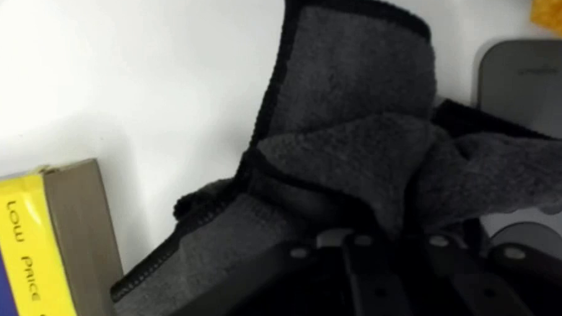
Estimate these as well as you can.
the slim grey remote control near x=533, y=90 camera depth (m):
0.199
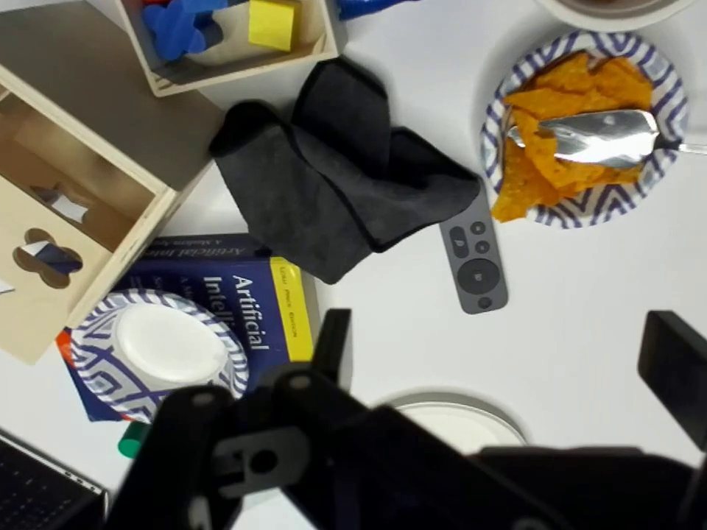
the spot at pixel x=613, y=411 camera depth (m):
0.572
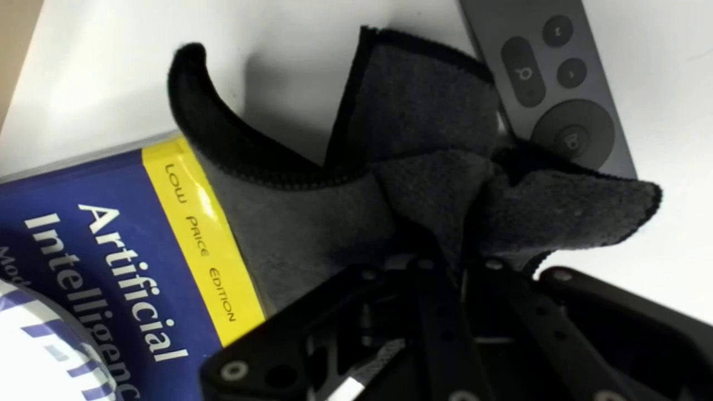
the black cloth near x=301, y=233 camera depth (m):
0.132
